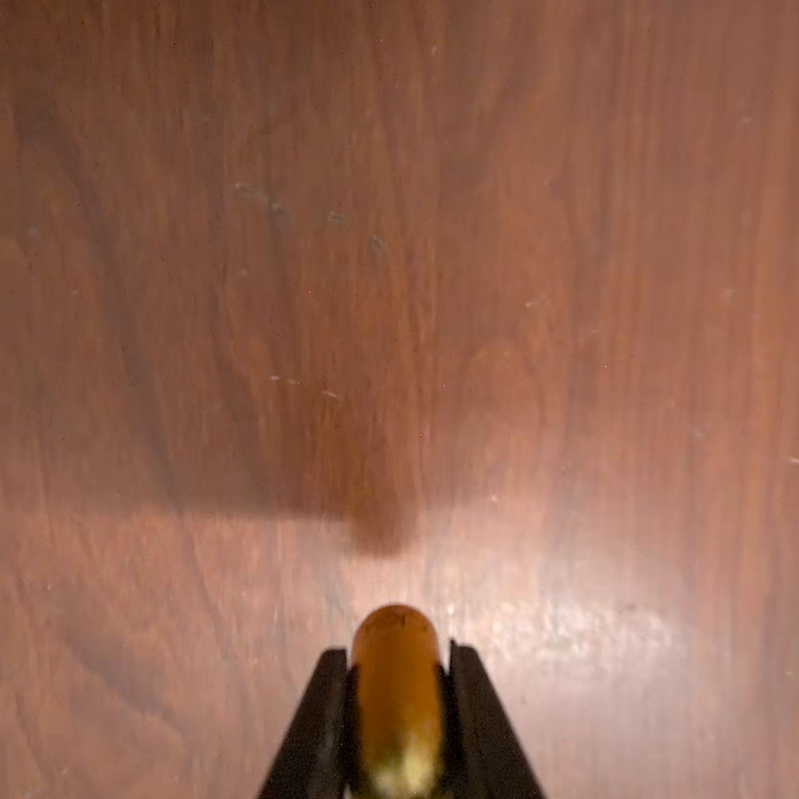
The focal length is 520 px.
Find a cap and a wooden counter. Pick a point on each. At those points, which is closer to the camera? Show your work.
Cap: at (396, 684), depth ≈ 7.9 cm
Wooden counter: at (717, 292), depth ≈ 12.1 cm
Depths: 7.9 < 12.1
Closer to the camera: cap
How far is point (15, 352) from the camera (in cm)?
11.6
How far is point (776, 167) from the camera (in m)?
0.117
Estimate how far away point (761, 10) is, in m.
0.111
